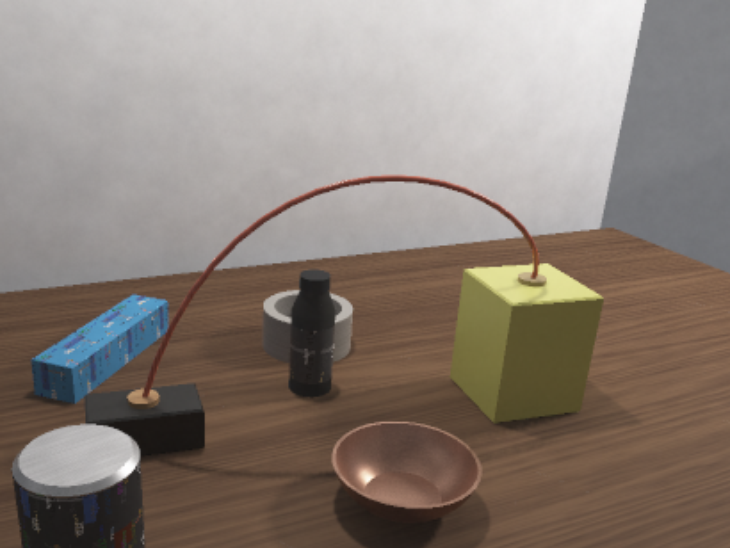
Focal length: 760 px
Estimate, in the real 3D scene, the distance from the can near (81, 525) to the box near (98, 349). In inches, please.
13.0
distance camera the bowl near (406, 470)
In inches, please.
25.1
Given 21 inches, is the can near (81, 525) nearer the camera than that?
yes
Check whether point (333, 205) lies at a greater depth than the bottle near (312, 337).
yes
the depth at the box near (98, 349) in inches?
28.8
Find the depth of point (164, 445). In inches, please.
25.1
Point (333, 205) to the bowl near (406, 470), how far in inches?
23.8
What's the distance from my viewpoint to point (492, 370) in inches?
28.6
